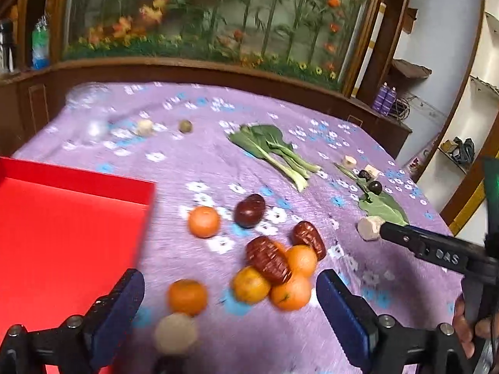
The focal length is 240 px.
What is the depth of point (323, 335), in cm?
18.1
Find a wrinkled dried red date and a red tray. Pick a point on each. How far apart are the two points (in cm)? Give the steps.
Wrinkled dried red date: at (264, 256), depth ≈ 17.9 cm
Red tray: at (41, 240), depth ≈ 18.0 cm
Difference across the image ≈ 21.5 cm
Depth difference = 18.0 - 17.9 = 0.1 cm
Distance = √(difference across the image² + depth difference²) = √(21.5² + 0.1²) = 21.5 cm
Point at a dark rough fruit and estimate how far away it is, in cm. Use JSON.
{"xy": [170, 369], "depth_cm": 12.5}
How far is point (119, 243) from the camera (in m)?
0.210
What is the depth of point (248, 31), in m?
1.062
